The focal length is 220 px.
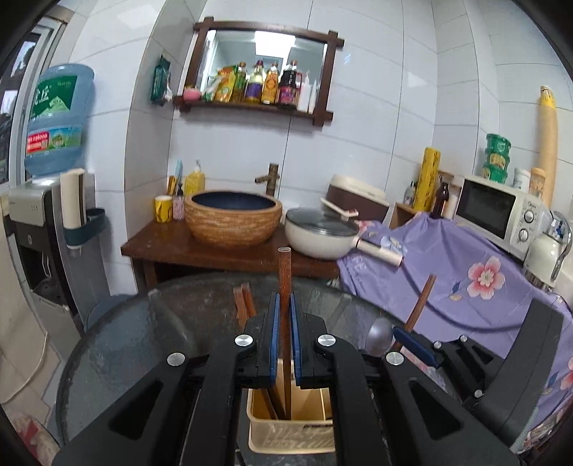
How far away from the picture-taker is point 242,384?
6.8 cm

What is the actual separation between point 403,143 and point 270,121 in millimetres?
758

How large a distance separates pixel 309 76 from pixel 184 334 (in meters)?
1.174

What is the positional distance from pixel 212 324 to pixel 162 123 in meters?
0.888

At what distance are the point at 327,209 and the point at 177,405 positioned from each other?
40.31 inches

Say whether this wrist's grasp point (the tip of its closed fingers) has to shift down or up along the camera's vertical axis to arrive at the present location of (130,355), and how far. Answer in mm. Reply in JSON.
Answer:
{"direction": "down", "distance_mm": 172}

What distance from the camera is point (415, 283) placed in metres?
0.665

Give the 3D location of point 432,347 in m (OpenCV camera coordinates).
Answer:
(0.120, 0.088, 0.135)

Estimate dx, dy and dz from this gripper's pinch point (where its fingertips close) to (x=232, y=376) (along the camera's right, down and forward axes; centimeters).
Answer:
(-1.8, 1.1, -6.8)

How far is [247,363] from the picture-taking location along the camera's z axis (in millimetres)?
73

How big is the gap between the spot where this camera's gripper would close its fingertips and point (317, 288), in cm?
50.5

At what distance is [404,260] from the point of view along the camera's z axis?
70.1cm

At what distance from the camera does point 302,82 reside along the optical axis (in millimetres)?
811

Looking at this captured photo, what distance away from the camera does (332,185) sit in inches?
37.99

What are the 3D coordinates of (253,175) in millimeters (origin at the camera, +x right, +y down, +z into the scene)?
(-160, -323, 1041)

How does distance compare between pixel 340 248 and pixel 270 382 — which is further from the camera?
pixel 340 248

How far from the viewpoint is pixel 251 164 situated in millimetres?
1019

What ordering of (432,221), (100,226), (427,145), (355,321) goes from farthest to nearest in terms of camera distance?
(427,145)
(432,221)
(100,226)
(355,321)

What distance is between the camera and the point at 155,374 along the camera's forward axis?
0.056m

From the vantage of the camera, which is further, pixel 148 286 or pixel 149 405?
pixel 148 286

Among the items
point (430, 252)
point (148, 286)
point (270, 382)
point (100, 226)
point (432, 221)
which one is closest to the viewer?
point (270, 382)

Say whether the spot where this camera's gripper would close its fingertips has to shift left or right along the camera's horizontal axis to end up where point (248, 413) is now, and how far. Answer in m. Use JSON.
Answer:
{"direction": "left", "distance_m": 0.031}

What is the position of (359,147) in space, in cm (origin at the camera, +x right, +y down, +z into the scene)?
(38.4, -49.5, 104.0)

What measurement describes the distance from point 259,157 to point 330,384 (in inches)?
41.73

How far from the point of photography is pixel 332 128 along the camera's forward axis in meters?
0.989

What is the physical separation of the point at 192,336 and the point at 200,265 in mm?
329

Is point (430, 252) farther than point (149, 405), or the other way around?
point (430, 252)
